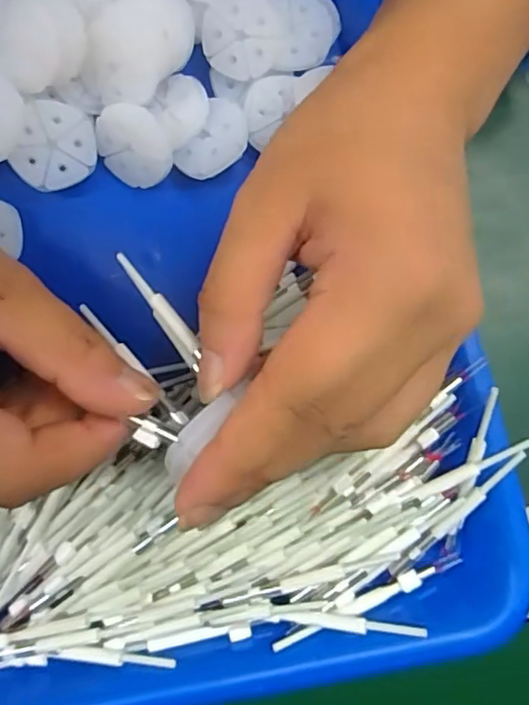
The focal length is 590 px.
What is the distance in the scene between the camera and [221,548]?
245mm

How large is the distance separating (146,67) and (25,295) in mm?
113

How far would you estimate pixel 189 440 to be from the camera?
0.589 ft

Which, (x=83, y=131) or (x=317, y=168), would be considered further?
(x=83, y=131)

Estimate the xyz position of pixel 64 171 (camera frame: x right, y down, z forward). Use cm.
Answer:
(-9.0, -8.1, 25.0)

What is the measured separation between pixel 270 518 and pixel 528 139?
0.212 meters

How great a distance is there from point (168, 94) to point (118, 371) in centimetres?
13.6

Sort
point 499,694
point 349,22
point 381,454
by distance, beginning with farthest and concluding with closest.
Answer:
1. point 499,694
2. point 349,22
3. point 381,454

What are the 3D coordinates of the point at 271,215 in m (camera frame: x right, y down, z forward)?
(0.002, -0.043, 0.175)

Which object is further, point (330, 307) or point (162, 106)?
point (162, 106)

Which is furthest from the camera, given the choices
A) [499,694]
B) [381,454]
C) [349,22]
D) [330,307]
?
[499,694]

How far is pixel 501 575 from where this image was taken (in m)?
0.243

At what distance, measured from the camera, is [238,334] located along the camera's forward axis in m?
0.176

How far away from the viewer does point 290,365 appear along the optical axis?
0.535ft

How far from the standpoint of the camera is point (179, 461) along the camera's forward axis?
18.1 cm

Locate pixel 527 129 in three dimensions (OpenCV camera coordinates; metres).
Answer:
(0.129, -0.110, 0.277)

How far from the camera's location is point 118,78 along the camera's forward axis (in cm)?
23.2

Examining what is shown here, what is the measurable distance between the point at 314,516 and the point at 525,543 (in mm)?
78

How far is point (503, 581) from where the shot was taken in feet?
0.795

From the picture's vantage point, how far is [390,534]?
0.242 m

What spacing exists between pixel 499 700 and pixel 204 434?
0.726m

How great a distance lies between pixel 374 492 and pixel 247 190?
12.5cm

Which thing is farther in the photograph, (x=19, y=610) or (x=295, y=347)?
(x=19, y=610)
